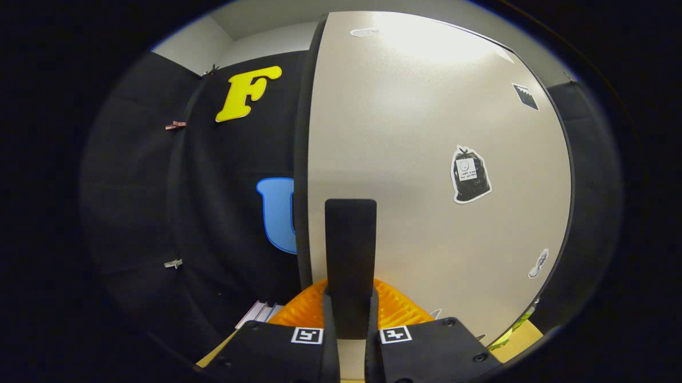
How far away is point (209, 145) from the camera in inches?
24.58

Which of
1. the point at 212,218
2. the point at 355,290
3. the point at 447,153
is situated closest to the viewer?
the point at 355,290

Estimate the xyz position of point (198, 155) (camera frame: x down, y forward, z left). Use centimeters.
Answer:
(-18.3, 60.3, 59.7)

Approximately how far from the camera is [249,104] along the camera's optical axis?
0.632 metres

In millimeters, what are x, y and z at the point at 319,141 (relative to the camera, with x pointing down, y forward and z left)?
(-49, 153, 19)

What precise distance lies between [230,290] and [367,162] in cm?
80.5

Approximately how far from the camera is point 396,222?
0.487ft

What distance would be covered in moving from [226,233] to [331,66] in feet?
2.234

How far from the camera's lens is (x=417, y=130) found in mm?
146

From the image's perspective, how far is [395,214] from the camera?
149 millimetres

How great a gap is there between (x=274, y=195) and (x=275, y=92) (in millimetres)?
484

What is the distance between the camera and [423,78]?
5.69 inches

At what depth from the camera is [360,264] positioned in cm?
10.6

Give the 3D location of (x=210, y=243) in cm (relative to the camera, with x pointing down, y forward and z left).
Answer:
(22.5, 58.2, 51.9)

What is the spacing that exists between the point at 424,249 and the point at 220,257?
74.3 centimetres

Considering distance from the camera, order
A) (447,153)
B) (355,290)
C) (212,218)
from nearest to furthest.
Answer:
(355,290) < (447,153) < (212,218)

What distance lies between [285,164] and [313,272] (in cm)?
53.0

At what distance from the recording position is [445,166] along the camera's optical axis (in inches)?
5.64

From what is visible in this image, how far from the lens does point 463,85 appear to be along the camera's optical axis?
13.9 cm

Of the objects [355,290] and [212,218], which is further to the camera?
[212,218]

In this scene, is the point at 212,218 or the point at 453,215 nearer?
the point at 453,215

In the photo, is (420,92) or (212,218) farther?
(212,218)

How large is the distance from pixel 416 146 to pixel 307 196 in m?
0.103
